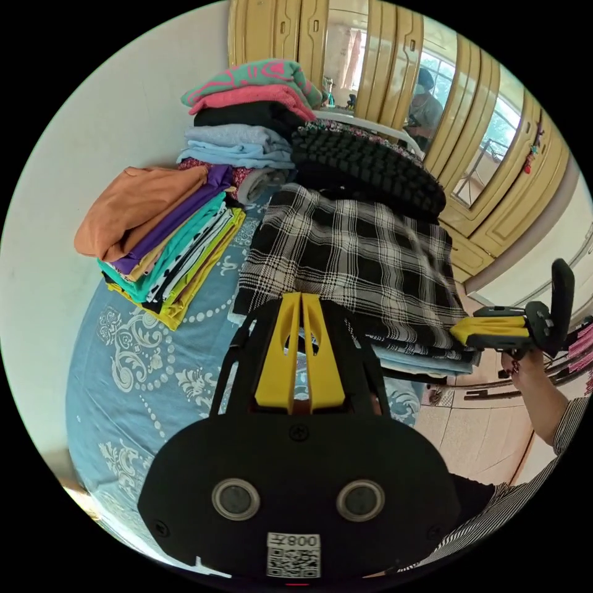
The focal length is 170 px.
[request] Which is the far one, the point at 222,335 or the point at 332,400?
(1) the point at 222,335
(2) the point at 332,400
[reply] (1)
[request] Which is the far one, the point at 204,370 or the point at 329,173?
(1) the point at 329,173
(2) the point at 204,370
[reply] (1)
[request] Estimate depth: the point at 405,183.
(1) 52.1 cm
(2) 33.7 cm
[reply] (2)
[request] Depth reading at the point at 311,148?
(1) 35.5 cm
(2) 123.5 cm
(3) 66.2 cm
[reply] (1)
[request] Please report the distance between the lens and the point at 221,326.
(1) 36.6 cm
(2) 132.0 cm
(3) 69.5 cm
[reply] (1)
